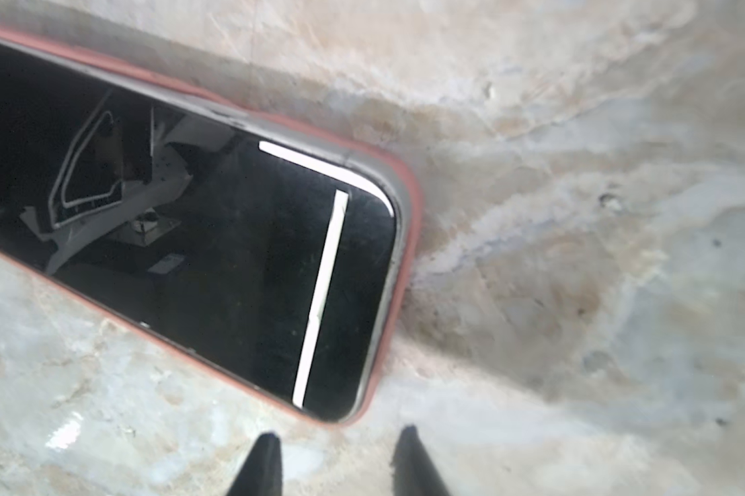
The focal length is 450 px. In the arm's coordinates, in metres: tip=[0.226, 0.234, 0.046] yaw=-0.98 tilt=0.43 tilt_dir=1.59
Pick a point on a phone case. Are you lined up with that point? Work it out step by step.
Phone case: at (306, 138)
Going straight down, the gripper lands at: (365, 392)
Offset right in the image ≈ -0.015 m
Offset up in the image ≈ 0.060 m
Image right, in the arm's axes = (cos(yaw), sin(yaw)) = (cos(-0.98), sin(-0.98)) = (0.557, -0.830)
Image up, in the arm's axes = (-sin(yaw), cos(yaw)) = (0.830, 0.557)
Move = offset right × image right + offset up × image up = -0.015 × (0.557, -0.830) + 0.060 × (0.830, 0.557) = (0.041, 0.046) m
Goal = tip + move = (0.226, 0.234) + (0.041, 0.046) = (0.267, 0.280) m
Length of the move = √(0.041² + 0.046²) = 0.062 m
Lined up (within 0.02 m)? 0.062 ≥ 0.02, so no
